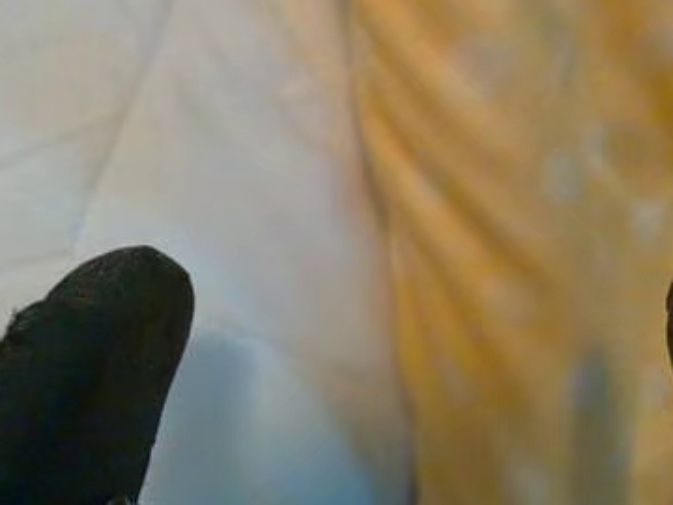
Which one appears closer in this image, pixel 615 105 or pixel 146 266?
pixel 146 266

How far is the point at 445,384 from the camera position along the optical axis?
17.3 centimetres

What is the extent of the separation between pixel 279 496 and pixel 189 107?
8.7cm

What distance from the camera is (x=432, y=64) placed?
0.16m

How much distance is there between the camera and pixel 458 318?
16.8 centimetres

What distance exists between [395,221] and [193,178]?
46 mm

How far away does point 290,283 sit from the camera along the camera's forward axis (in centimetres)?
16.6

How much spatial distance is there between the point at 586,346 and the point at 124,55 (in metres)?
0.12

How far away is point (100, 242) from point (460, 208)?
7.6 centimetres

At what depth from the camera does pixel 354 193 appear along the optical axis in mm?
174

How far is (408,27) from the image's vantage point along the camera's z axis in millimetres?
159

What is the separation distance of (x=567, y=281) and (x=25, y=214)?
11.4 cm

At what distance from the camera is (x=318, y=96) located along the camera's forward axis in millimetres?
179

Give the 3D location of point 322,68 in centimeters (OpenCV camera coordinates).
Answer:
(-0.3, -4.3, 18.1)

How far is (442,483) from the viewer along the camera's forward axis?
0.581ft

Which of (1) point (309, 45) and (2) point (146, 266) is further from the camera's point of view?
(1) point (309, 45)

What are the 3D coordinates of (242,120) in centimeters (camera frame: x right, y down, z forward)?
(-2.1, -3.0, 17.4)

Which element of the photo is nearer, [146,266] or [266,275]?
[146,266]

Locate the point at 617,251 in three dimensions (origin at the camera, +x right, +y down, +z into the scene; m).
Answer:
(0.064, 0.000, 0.171)

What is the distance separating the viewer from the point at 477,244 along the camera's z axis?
0.541ft

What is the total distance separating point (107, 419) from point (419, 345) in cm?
10.8
